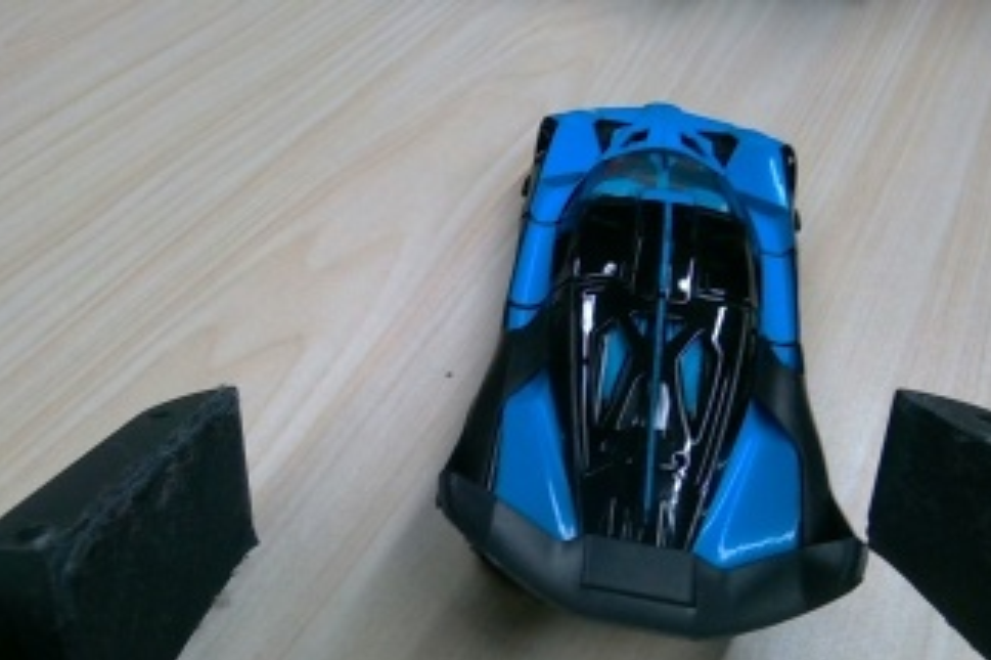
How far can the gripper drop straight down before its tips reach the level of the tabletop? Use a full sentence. To bring its tips level with the tabletop, the hand must descend 1.5 inches.
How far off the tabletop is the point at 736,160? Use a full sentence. Relative to the tabletop, the height of the point at 736,160 is 0.9 inches.
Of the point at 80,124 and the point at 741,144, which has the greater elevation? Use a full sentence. The one that's higher is the point at 741,144.
